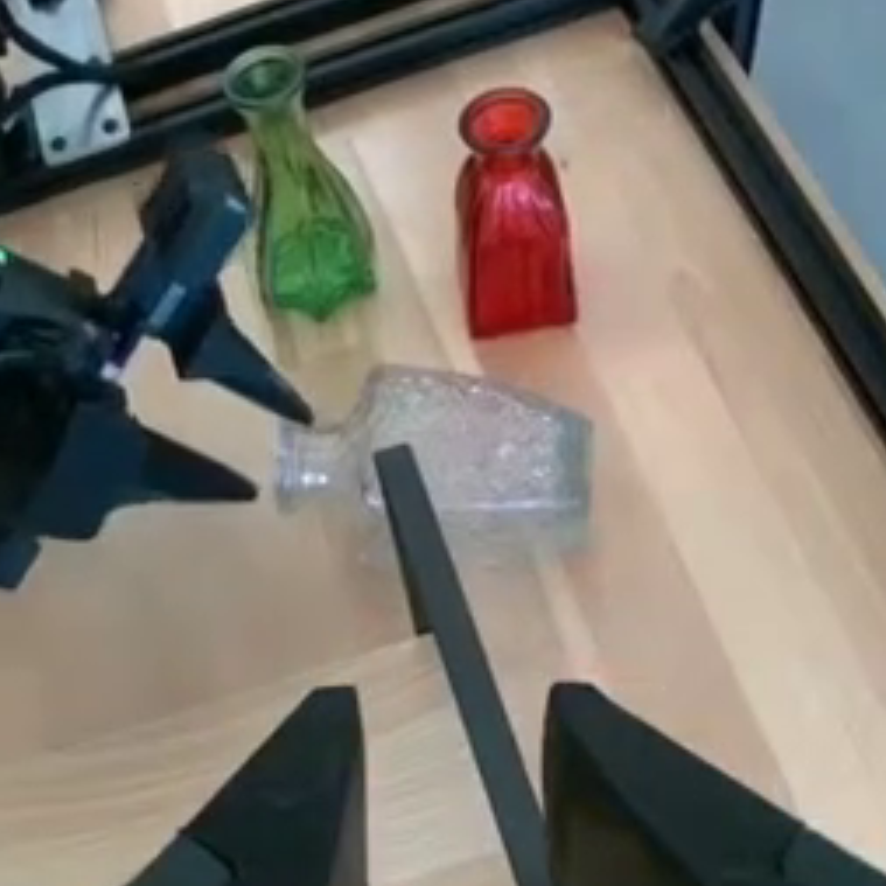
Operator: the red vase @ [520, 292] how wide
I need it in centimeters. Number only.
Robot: 4.4
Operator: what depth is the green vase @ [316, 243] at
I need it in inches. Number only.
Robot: 21.6
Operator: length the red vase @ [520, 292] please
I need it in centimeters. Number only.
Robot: 11.3
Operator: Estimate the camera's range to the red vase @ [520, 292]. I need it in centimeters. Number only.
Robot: 52.3
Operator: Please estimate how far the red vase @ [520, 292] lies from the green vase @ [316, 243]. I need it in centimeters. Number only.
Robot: 10.2
